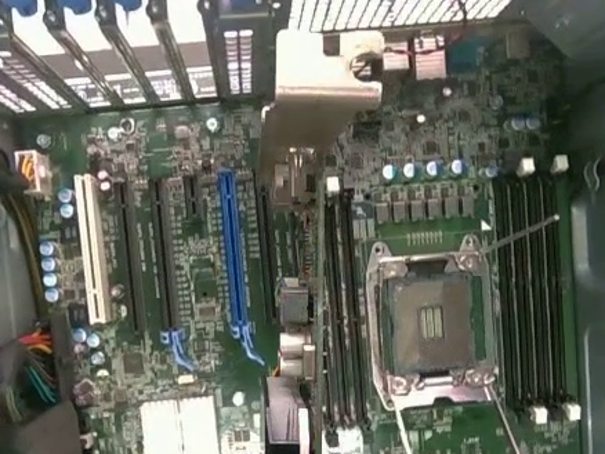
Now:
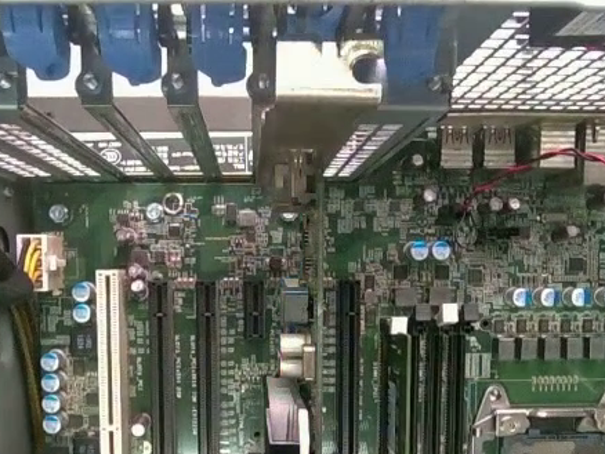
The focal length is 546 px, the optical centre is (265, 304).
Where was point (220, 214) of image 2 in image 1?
[162, 131]
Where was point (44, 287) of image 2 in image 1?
[38, 189]
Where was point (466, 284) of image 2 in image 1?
[349, 168]
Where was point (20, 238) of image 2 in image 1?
[17, 154]
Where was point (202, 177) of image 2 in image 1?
[147, 105]
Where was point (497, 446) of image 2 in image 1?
[384, 287]
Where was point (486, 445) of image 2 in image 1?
[377, 288]
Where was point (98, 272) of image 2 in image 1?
[76, 177]
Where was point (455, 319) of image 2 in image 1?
[337, 190]
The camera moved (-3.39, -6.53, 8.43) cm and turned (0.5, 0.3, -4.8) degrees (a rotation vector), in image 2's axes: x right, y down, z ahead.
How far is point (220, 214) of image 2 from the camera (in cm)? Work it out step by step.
Same point in image 1: (162, 131)
Lens distortion: small
Corrected for the turn = (162, 131) rotated by (-0.5, -0.3, 4.8) degrees = (174, 128)
Disparity in y = 128 - 214 = -86 px
Pixels from centre = 128 - 304 = -176 px
Depth = (focal length × move down - pixels from centre × move ahead) / disparity = (546 × (-6.53) - (-176) × 8.43) / (-86) = (-3565.38 - (-1483.68)) / (-86) = -2081.7 / (-86) = 24.2 cm
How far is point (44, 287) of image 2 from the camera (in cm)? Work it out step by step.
Same point in image 1: (38, 189)
Lens distortion: small
Corrected for the turn = (38, 189) rotated by (-0.5, -0.3, 4.8) degrees = (45, 175)
Disparity in y = 175 - 287 = -112 px
Pixels from centre = 175 - 304 = -129 px
Depth = (focal length × move down - pixels from centre × move ahead) / disparity = (546 × (-6.53) - (-129) × 8.43) / (-112) = (-3565.38 - (-1087.47)) / (-112) = -2477.91 / (-112) = 22.1 cm
